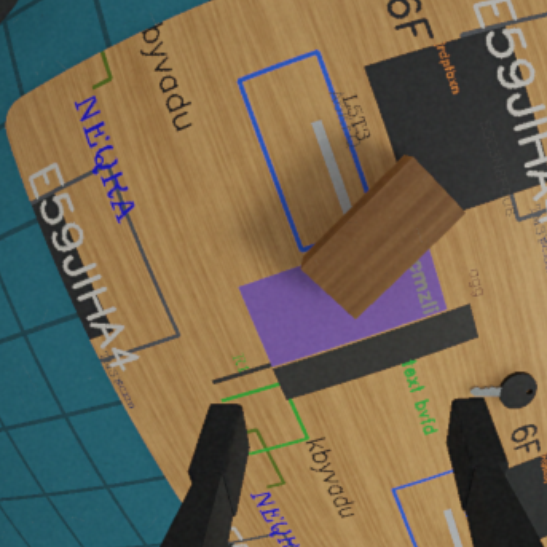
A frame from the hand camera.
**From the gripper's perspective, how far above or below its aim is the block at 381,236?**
Up 1.4 centimeters

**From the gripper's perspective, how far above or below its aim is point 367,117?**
Up 6.4 centimeters

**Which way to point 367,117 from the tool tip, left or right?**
Right

